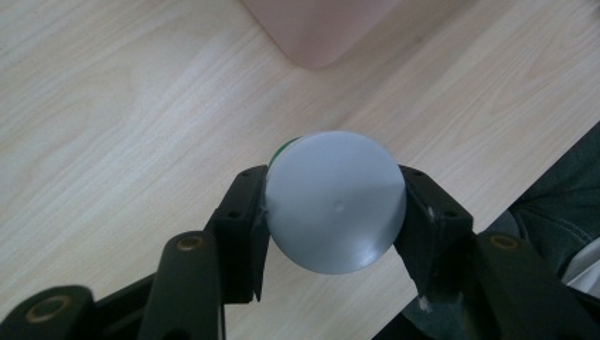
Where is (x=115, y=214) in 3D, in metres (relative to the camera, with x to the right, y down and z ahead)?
(-0.117, 0.028, 0.193)

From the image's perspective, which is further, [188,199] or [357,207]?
[188,199]

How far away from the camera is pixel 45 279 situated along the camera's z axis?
189 mm

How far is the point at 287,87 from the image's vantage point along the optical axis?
207mm

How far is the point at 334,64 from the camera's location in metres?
0.212

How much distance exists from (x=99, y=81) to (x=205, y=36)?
0.230 ft

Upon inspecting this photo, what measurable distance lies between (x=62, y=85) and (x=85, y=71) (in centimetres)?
1.5

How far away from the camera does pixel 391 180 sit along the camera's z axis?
0.087 m

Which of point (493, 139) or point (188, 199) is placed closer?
point (188, 199)

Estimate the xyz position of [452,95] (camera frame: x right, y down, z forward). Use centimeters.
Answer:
(11.5, -5.6, 23.1)

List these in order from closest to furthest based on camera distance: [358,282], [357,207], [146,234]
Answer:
[357,207] < [146,234] < [358,282]

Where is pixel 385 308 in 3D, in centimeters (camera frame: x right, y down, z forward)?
(6.6, 10.6, 23.6)

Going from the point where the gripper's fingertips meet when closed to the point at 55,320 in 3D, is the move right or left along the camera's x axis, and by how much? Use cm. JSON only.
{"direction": "left", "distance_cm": 5.0}

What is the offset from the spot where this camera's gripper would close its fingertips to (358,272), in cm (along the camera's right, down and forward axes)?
(3.4, 6.9, 11.5)

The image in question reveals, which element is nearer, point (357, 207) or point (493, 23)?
point (357, 207)

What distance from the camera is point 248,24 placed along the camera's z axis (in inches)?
7.83

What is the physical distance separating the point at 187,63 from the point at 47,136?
94 millimetres

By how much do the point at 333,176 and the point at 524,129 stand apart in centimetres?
23.8

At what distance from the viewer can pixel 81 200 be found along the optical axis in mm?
189

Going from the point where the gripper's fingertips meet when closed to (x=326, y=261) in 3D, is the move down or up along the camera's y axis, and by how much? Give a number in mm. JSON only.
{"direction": "down", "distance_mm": 18}

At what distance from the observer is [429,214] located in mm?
75

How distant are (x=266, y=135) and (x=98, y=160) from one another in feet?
0.347

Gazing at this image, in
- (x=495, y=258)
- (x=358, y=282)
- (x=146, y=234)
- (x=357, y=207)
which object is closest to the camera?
(x=495, y=258)

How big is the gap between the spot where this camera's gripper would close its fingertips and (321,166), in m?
0.030

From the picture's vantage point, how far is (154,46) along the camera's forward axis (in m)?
0.190

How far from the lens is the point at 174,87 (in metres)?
0.194

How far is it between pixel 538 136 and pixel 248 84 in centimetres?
23.6
